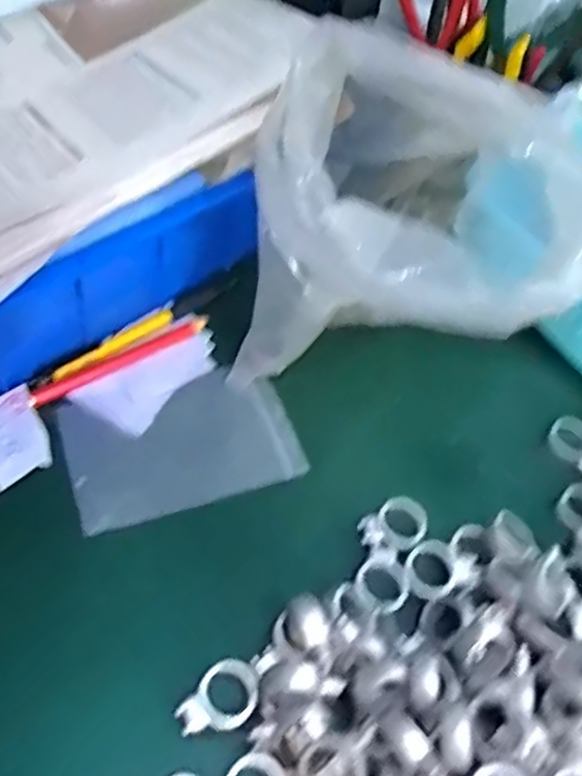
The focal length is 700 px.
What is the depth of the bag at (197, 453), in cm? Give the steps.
Opposite edges: (67, 472), (287, 416)
Actual size ≈ 12.9 cm
Apparent size = √((287 − 67)² + (472 − 416)²) = 227 px
Depth = focal length × actual size / apparent size = 700 × 12.9 / 227 = 39.8 cm
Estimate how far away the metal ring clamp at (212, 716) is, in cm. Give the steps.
Opposite edges: (245, 661), (184, 736)
Actual size ≈ 4.2 cm
Apparent size = √((245 − 184)² + (736 − 661)²) = 97 px
Depth = focal length × actual size / apparent size = 700 × 4.2 / 97 = 30.3 cm
